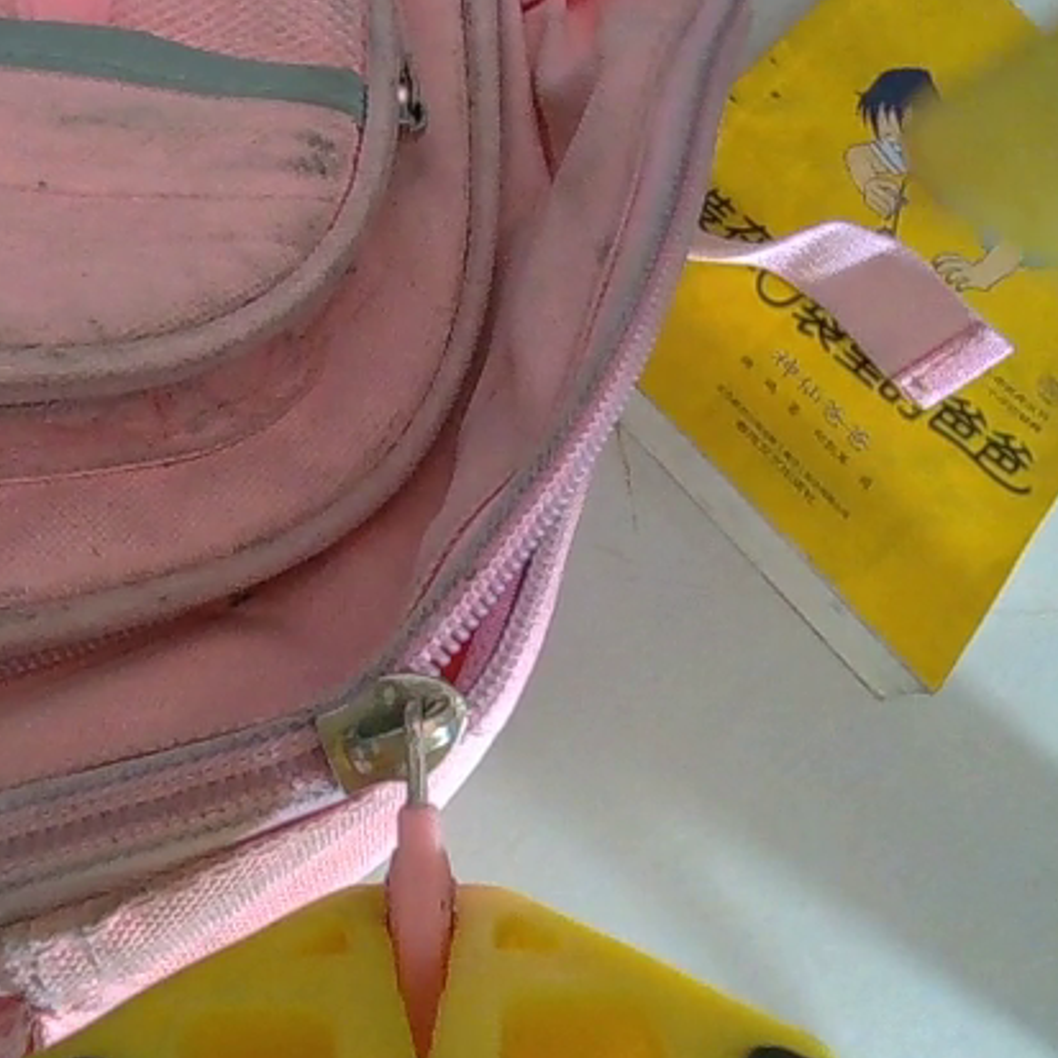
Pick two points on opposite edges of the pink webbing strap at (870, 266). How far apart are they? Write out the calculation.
Actual size: about 2.7 cm
Edge pixels: (835, 321), (889, 237)
Apparent size = sqrt((889 - 835)^2 + (321 - 237)^2) = 100 px
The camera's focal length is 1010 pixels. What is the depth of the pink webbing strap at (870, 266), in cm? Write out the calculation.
Distance from the camera = focal length * actual size / apparent size = 1010 * 2.7 / 100 = 27.3 cm
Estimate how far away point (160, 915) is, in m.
0.137
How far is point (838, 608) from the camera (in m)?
0.249
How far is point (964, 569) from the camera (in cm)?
25.7
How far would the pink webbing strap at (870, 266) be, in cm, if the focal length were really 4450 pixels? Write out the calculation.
Distance from the camera = focal length * actual size / apparent size = 4450 * 2.7 / 100 = 120.2 cm
